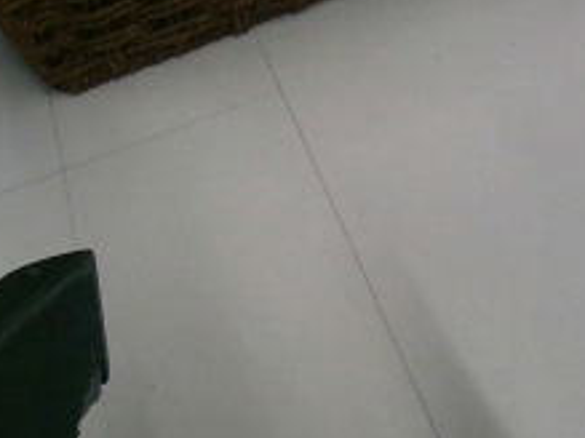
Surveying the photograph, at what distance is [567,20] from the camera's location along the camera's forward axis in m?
0.233

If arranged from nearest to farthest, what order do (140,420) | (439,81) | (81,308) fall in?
1. (81,308)
2. (140,420)
3. (439,81)

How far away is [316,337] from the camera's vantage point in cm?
18.5

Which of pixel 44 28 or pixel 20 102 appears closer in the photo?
pixel 44 28

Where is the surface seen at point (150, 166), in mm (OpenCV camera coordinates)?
(-55, -20, 231)

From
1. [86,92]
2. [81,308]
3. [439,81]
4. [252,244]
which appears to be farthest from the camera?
[86,92]

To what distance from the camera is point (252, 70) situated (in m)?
0.247

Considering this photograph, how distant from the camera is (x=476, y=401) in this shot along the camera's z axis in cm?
16.7

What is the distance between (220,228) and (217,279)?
0.78 inches

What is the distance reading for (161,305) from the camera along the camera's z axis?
0.200 metres

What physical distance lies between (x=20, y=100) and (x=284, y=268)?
148 millimetres

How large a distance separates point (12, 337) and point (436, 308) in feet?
0.457

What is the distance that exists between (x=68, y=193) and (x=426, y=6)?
0.548 ft

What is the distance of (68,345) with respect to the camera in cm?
8.0

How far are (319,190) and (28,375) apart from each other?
0.150 metres

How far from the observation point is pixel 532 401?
0.164 metres

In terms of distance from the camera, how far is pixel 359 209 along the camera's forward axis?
206 mm

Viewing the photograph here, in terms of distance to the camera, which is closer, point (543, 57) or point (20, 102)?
point (543, 57)

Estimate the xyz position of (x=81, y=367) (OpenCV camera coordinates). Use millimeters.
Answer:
(-29, 21, 82)

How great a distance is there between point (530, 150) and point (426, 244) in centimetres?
5.4

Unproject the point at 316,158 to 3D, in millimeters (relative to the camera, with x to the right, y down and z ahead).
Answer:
(9, -23, 220)

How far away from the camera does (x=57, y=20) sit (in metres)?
0.228

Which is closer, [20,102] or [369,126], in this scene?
[369,126]
